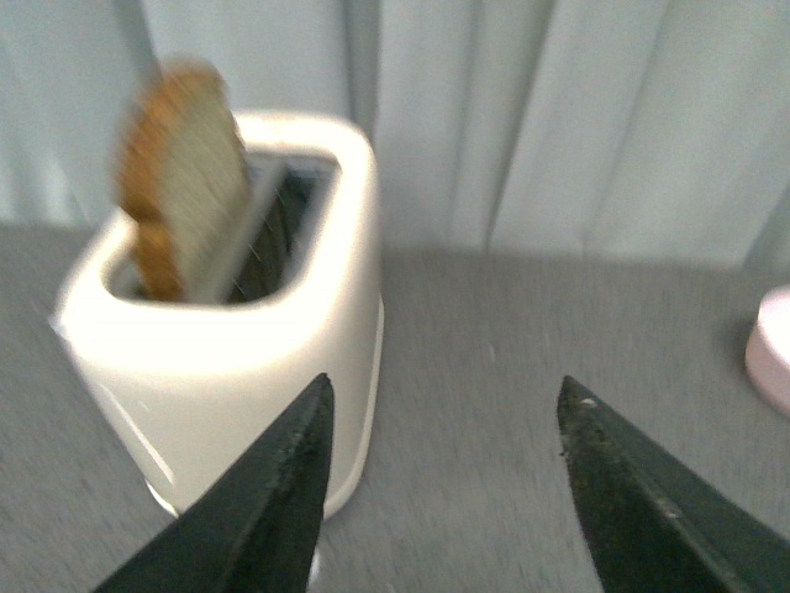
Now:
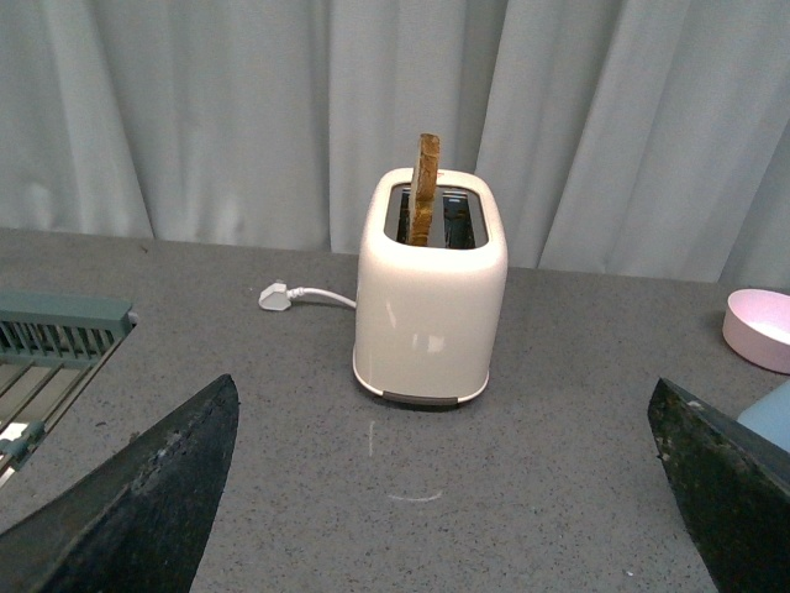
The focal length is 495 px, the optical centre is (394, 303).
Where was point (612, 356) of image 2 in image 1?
hidden
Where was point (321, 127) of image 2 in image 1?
[145, 50]
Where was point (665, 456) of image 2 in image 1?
on the gripper
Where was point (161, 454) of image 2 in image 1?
on the gripper
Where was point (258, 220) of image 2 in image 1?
[94, 189]
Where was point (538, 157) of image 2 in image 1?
[478, 88]
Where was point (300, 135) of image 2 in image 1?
[114, 63]
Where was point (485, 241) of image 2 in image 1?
[302, 280]
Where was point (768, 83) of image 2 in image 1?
out of view
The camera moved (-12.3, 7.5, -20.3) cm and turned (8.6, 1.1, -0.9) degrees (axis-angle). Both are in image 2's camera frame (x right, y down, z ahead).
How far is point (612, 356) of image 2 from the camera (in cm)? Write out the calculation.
Same point in image 1: hidden, so can't triangulate
Estimated depth ≈ 56.2 cm
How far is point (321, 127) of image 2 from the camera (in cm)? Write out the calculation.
Same point in image 1: (145, 50)
Lens distortion: small
Corrected for the turn = (145, 50) rotated by (-8.6, -1.1, 0.9) degrees = (152, 132)
Shift in x = 152 - 321 = -169 px
Pixels from centre = 152 - 394 = -242 px
Depth = (focal length · move right - pixels from centre · move ahead) / shift = (495 · (-12.3) - (-242) · (-20.3)) / (-169) = (-6088.5 - 4912.6) / (-169) = -11001.1 / (-169) = 65.1 cm
